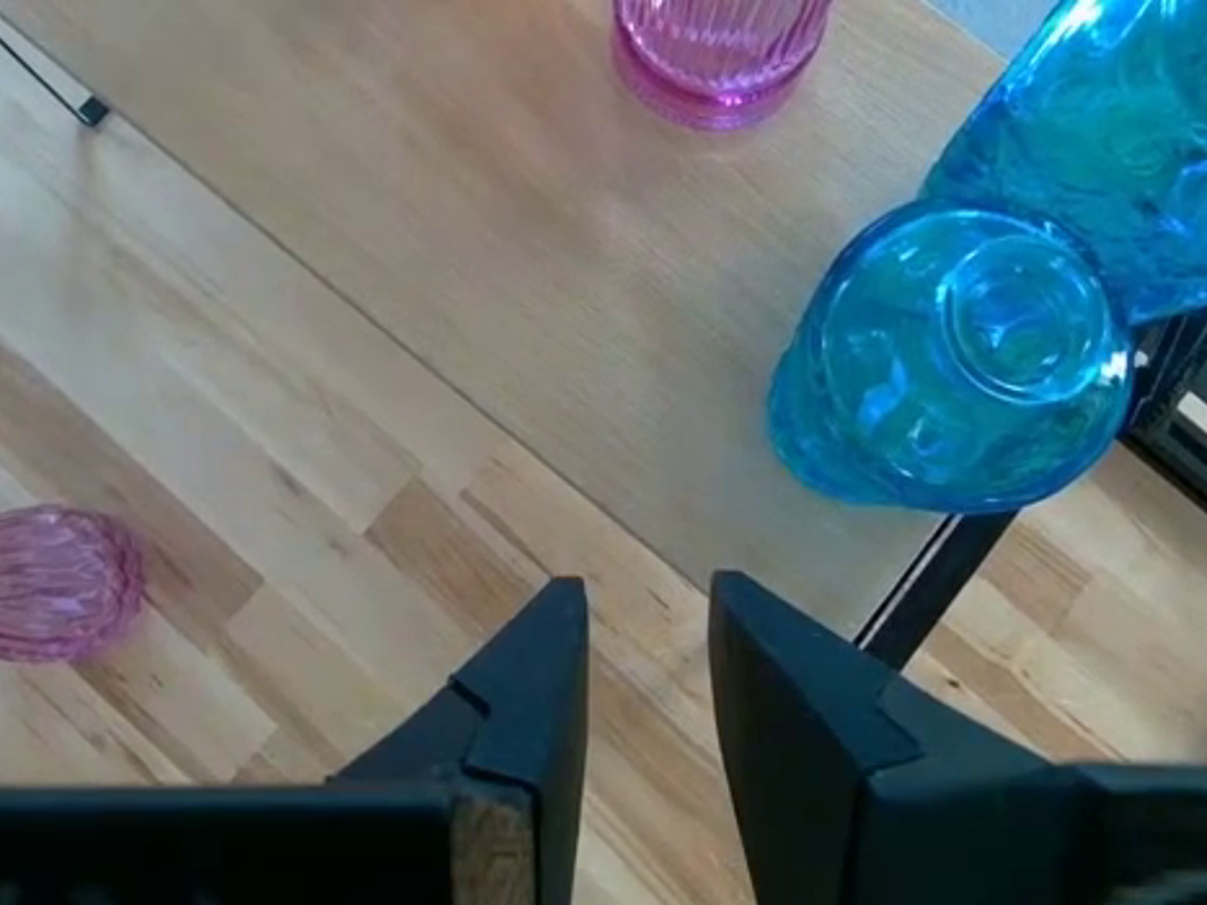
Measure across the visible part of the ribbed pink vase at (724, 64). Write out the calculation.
Physical size ≈ 5.6 cm
Edge pixels: (619, 64), (807, 64)
Apparent size = 807 - 619 = 188 px
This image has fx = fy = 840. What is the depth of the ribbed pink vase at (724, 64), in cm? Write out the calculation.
Depth = focal length · physical size / apparent size = 840 · 5.6 / 188 = 25.0 cm
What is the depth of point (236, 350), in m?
0.40
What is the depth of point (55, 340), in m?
0.40
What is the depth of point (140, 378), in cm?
39.9
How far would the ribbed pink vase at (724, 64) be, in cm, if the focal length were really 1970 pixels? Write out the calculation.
Depth = focal length · physical size / apparent size = 1970 · 5.6 / 188 = 58.7 cm
